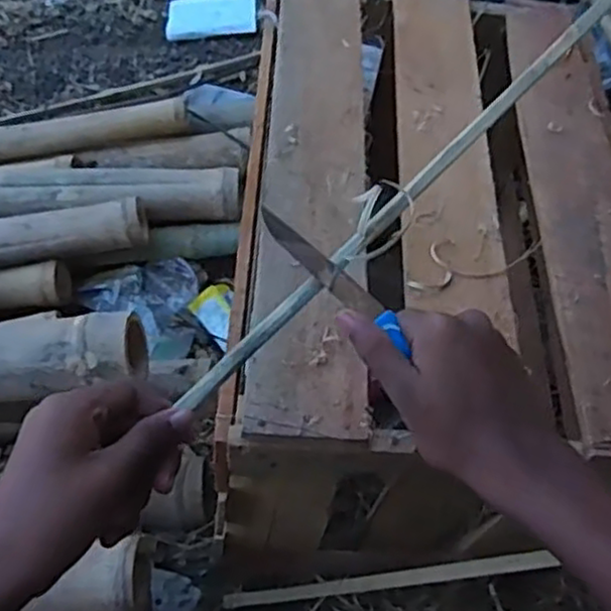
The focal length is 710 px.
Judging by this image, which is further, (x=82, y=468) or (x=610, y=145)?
(x=610, y=145)

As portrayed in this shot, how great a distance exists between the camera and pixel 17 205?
1035 millimetres

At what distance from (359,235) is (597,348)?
0.243 meters

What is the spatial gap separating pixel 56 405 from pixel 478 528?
504 mm

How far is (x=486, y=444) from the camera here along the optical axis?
0.362m

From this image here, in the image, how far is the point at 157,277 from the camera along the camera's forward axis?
3.410ft

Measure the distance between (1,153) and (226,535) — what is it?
74.5 cm

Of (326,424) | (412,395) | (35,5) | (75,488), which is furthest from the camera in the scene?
(35,5)

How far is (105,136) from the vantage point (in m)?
1.133

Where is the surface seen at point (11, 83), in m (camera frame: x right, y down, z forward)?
(-0.551, -0.414, 1.382)

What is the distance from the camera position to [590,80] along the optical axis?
0.767 meters

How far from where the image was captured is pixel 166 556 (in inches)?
32.26

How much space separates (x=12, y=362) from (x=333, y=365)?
1.073ft

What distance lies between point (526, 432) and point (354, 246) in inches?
5.61

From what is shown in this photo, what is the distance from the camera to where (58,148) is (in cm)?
112.8

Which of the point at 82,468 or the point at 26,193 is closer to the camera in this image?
the point at 82,468

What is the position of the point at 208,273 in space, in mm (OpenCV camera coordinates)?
(-141, -44, 1046)

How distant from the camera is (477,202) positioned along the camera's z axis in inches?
24.35

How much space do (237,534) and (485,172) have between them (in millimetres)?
416

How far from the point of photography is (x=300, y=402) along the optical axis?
1.600 ft

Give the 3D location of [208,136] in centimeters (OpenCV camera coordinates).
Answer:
(-15.2, -26.4, 114.7)

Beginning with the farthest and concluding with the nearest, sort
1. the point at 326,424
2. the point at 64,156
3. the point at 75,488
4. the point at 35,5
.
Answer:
the point at 35,5 > the point at 64,156 > the point at 326,424 > the point at 75,488

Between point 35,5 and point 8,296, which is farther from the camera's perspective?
point 35,5
